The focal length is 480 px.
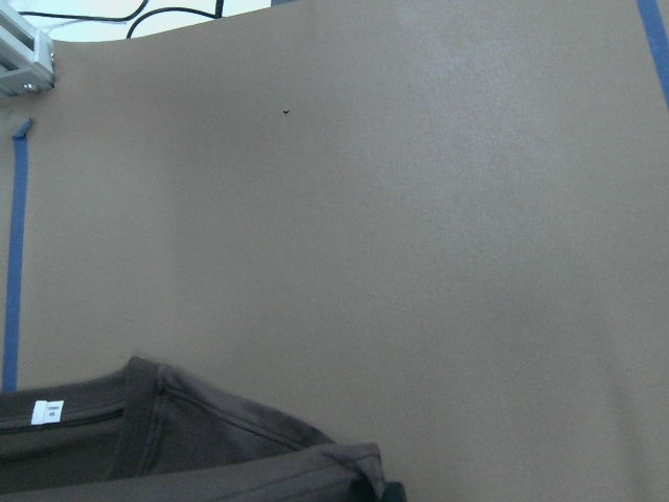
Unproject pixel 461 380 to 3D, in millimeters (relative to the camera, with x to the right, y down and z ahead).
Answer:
(64, 67, 247)

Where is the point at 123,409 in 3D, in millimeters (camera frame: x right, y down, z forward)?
(-120, 90, 273)

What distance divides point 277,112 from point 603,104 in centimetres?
18.9

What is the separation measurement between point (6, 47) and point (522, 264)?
32.7 cm

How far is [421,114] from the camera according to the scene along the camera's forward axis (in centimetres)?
28.6

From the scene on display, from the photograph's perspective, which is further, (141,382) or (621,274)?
(141,382)

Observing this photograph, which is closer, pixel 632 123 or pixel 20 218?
pixel 632 123

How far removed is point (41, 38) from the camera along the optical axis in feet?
1.059

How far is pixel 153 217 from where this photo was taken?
0.299m

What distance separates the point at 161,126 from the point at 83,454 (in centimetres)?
20.2

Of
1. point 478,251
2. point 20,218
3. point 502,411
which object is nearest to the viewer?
point 502,411

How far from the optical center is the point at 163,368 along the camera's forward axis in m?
0.274

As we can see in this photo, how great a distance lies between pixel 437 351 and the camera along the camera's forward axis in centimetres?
25.2

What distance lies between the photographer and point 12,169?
32.5cm

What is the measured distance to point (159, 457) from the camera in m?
0.261

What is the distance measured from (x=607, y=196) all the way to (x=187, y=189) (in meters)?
0.240

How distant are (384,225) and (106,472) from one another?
20.5 centimetres

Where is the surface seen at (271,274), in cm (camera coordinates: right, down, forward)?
(-3.7, 1.4, 27.8)

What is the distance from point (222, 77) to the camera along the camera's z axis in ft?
1.031

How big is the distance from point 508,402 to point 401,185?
0.128 metres

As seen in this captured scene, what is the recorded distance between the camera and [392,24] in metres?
0.303

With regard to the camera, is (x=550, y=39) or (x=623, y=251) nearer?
(x=623, y=251)

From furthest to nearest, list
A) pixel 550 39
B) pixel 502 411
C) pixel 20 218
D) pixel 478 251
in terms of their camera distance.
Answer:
pixel 20 218, pixel 550 39, pixel 478 251, pixel 502 411
